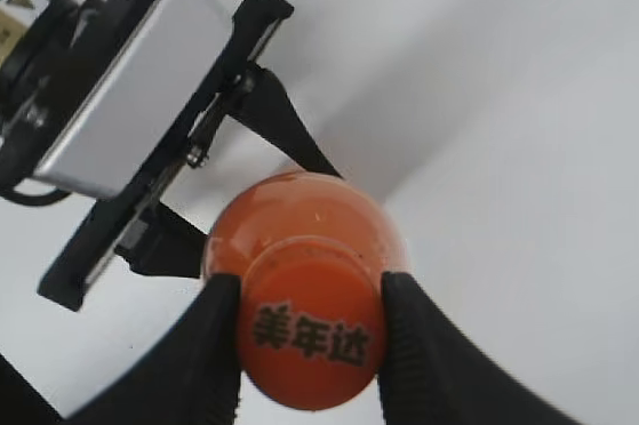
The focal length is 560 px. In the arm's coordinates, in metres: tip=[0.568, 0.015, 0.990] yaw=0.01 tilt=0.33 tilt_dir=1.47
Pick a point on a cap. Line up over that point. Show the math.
Cap: pixel (310, 336)
Spot straight below the gripper: (312, 317)
Error right in the picture ≈ -0.001 m
Error up in the picture ≈ 0.002 m
Picture right, in the arm's axes = (cos(yaw), sin(yaw)) = (cos(0.01), sin(0.01)) = (1.000, 0.010)
Picture up, in the arm's axes = (-sin(yaw), cos(yaw)) = (-0.010, 1.000)
Move = error right × picture right + error up × picture up = -0.001 × (1.000, 0.010) + 0.002 × (-0.010, 1.000) = (-0.001, 0.002) m
Goal = tip + move = (0.568, 0.015) + (-0.001, 0.002) = (0.567, 0.017) m
Length of the move = √((-0.001)² + 0.002²) = 0.002 m
Already lined up (within 0.02 m)? 0.002 < 0.02, so yes
